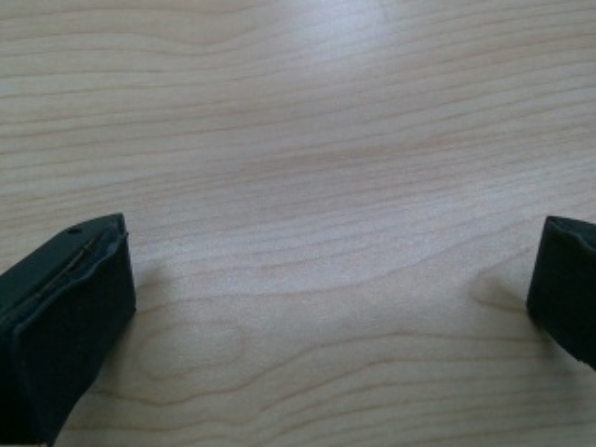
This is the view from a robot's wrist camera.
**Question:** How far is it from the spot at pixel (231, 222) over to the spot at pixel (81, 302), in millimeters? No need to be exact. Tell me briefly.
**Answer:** Roughly 45 mm.

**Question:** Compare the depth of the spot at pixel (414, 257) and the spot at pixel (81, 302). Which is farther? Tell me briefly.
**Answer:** It's the spot at pixel (414, 257).

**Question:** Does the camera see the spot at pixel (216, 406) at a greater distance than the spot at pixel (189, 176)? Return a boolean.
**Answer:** false

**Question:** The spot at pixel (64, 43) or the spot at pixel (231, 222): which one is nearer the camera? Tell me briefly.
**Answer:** The spot at pixel (231, 222).

